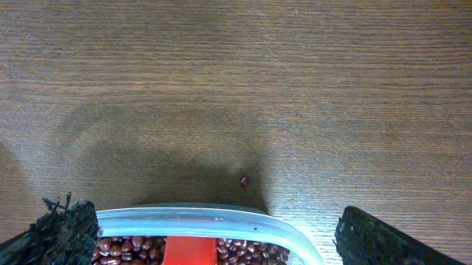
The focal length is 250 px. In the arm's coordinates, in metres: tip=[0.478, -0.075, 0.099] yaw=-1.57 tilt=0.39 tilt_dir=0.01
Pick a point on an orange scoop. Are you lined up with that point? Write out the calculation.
Orange scoop: pixel (190, 250)
Spot straight below the gripper: (221, 163)
Gap right in the image ≈ -0.018 m
Gap up in the image ≈ -0.042 m
Image right, in the arm's axes = (cos(yaw), sin(yaw)) = (cos(-1.57), sin(-1.57)) = (0.001, -1.000)
Image up, in the arm's axes = (-sin(yaw), cos(yaw)) = (1.000, 0.001)
Move = gap right × image right + gap up × image up = -0.018 × (0.001, -1.000) + (-0.042) × (1.000, 0.001) = (-0.042, 0.018) m
Goal = tip + move = (0.478, -0.075) + (-0.042, 0.018) = (0.436, -0.057) m
Distance to move = √((-0.042)² + 0.018²) = 0.046 m
Lined up (within 0.02 m)? 0.046 ≥ 0.02, so no
